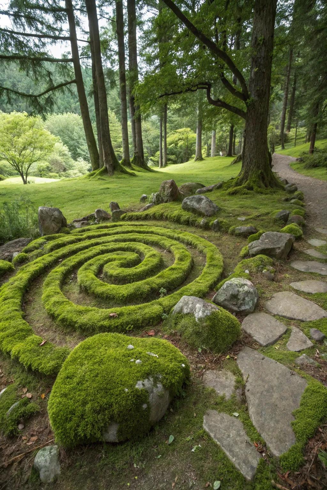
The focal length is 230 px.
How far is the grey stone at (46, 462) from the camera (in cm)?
165.9
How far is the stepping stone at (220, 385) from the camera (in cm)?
216.2
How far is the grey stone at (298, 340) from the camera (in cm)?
247.9
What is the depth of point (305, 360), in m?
2.229
